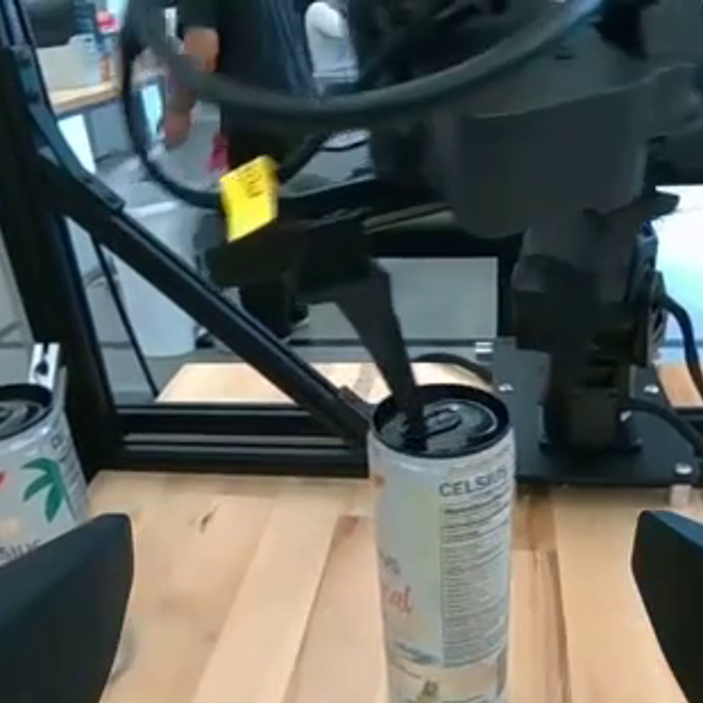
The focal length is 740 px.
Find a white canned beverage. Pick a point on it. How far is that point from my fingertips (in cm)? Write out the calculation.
Where the fingertips would meet: at (392, 538), depth ≈ 10.9 cm
White canned beverage: at (443, 466), depth ≈ 26.4 cm
Ahead = object depth - fingertip depth = 26.4 - 10.9 = 15.5 cm
Right of the fingertips ≈ 3.3 cm
Down from the fingertips ≈ 0.1 cm
Straight-line distance = √(ahead² + right² + down²) = √(15.5² + 3.3² + 0.1²) = 15.8 cm
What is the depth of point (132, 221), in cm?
47.8
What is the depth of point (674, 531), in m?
0.098
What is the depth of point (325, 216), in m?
0.234
